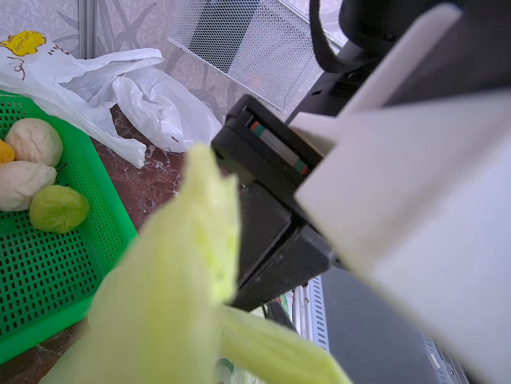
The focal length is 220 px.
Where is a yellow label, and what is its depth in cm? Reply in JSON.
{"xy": [21, 43], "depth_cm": 34.7}
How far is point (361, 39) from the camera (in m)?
0.103
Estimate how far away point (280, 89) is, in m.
0.589
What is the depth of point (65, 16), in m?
0.578
